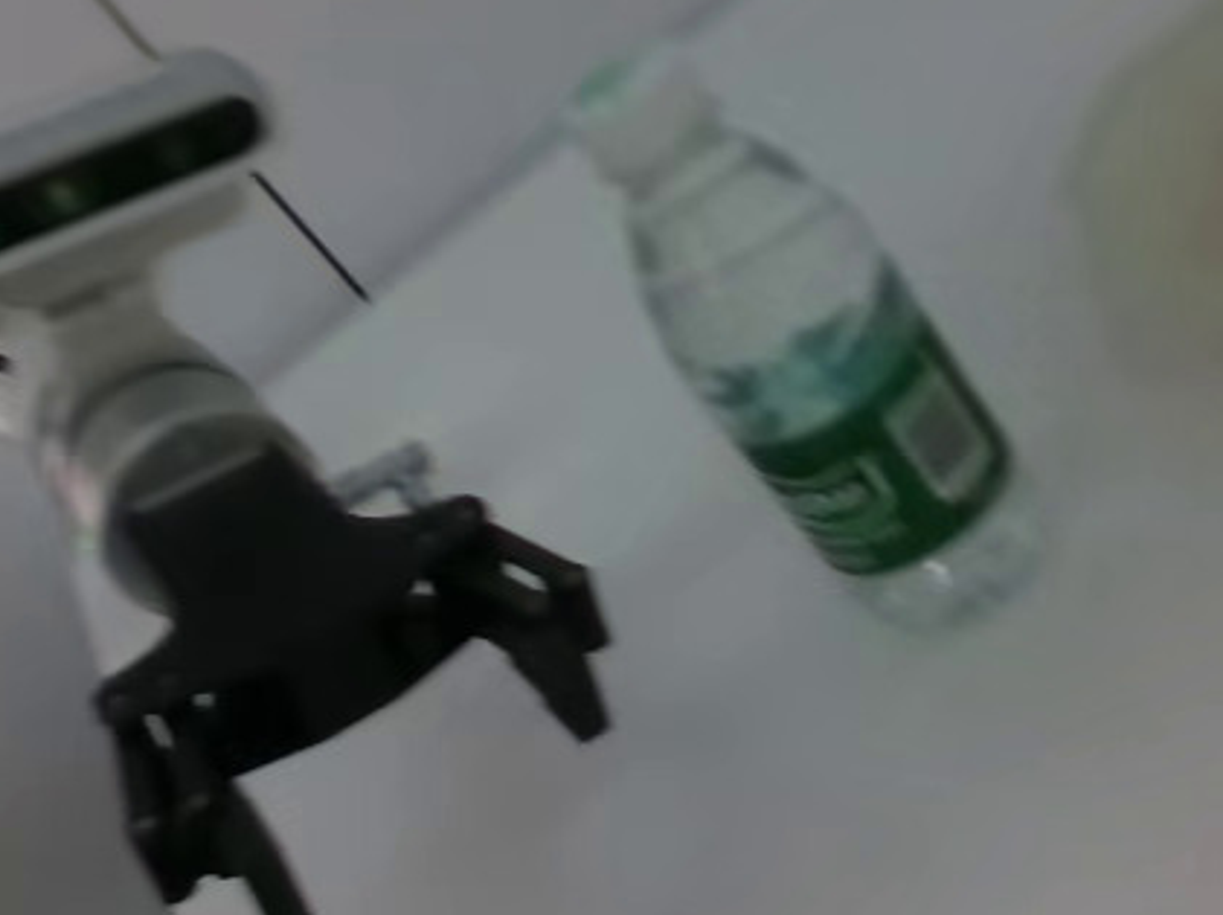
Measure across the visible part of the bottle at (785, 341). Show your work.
Real span ≈ 6.0 cm
Edge pixels: (699, 399), (897, 267)
Span in pixels = √((897 − 699)² + (399 − 267)²) = 238 px
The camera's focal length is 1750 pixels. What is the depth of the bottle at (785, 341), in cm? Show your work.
Distance = focal length × real span / span in pixels = 1750 × 6.0 / 238 = 44.1 cm
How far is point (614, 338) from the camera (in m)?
0.742
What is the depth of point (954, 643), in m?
0.475
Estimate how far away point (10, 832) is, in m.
0.988
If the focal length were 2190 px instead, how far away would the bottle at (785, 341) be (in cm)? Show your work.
Distance = focal length × real span / span in pixels = 2190 × 6.0 / 238 = 55.2 cm
